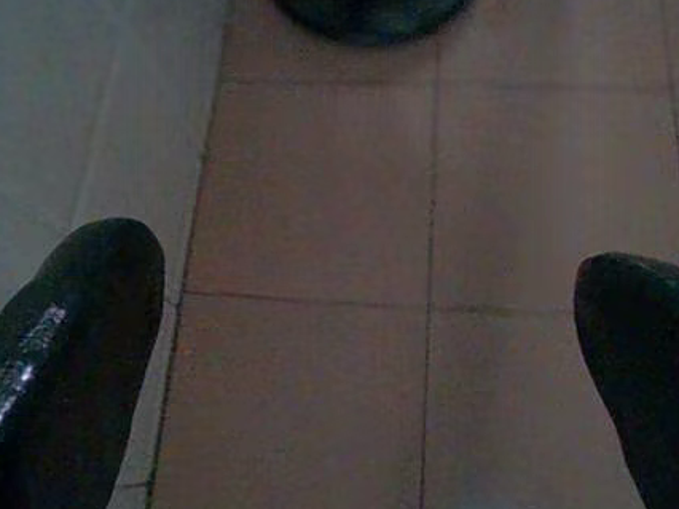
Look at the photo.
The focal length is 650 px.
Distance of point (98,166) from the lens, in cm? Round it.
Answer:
50 cm.
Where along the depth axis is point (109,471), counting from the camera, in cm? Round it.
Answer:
8 cm.
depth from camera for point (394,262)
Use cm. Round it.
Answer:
74 cm.
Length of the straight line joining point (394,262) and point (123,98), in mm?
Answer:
349 mm.
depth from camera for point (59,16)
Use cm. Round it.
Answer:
43 cm.
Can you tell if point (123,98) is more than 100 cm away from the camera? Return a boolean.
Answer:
False
